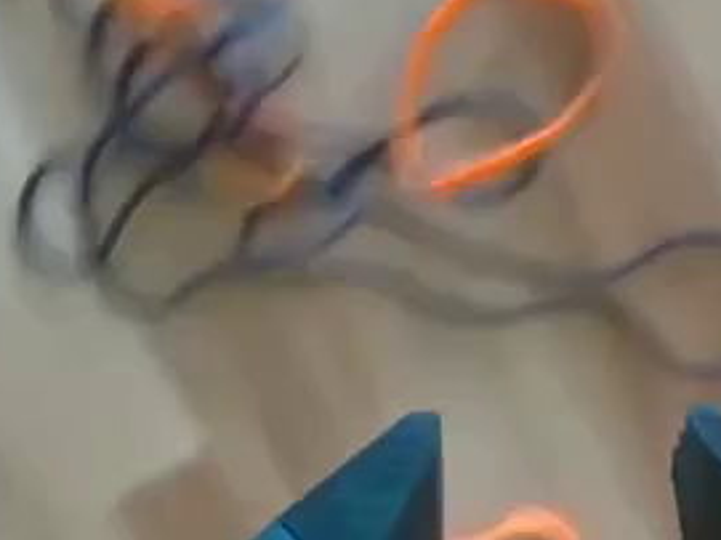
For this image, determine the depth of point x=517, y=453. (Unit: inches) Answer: roughly 9.3 inches
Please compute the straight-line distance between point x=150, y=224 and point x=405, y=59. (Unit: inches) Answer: roughly 3.3 inches
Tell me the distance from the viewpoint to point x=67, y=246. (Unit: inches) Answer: roughly 10.0 inches
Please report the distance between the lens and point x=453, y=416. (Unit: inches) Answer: roughly 9.4 inches
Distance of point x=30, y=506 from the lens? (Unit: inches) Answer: roughly 10.2 inches
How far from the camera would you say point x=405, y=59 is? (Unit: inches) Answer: roughly 9.3 inches
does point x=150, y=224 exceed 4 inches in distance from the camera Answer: yes
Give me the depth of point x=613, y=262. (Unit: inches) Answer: roughly 9.0 inches
